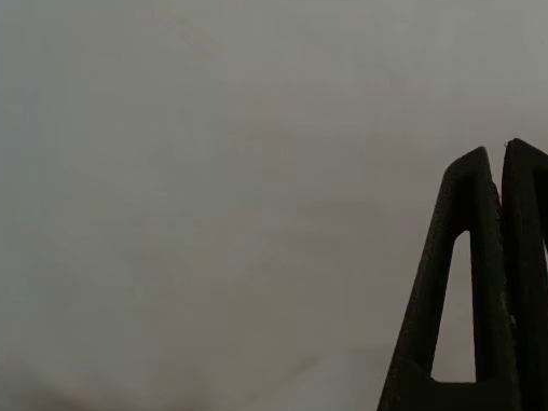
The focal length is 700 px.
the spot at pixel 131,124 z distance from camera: 22.4 centimetres
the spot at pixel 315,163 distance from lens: 22.1 centimetres
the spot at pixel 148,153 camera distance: 22.3 centimetres
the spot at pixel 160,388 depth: 21.8 centimetres
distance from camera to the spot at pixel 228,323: 21.7 centimetres
